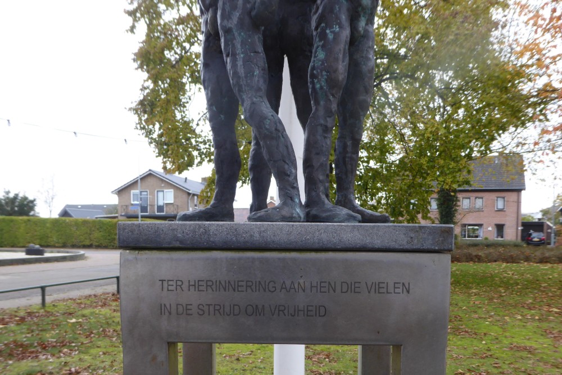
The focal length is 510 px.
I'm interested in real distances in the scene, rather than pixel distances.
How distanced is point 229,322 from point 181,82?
1257 cm

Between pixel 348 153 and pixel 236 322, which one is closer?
pixel 236 322

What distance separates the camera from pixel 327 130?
3.16 m

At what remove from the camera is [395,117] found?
14.7 m

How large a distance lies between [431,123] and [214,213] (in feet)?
33.9

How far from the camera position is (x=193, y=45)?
48.3ft

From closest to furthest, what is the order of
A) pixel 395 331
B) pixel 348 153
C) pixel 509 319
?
pixel 395 331, pixel 348 153, pixel 509 319

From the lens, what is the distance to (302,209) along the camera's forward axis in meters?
3.03

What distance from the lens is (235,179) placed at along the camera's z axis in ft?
11.6

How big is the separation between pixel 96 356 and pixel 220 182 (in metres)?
5.15

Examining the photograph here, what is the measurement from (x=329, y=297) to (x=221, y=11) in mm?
1814

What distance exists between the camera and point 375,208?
13.0 metres

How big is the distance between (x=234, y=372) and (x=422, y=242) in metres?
4.78

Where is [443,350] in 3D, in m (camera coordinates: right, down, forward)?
(0.86, 0.86, 2.68)

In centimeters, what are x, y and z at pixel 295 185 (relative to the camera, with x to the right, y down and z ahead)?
(9, -1, 303)

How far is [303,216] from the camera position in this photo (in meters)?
2.97

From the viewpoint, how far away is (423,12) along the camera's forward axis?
558 inches

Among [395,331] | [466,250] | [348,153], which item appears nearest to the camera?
[395,331]

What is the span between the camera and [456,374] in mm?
6684

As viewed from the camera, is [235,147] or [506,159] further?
[506,159]

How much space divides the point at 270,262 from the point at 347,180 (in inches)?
41.7

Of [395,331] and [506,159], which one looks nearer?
[395,331]

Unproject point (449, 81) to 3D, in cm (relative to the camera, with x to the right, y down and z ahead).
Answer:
(475, -300, 1430)
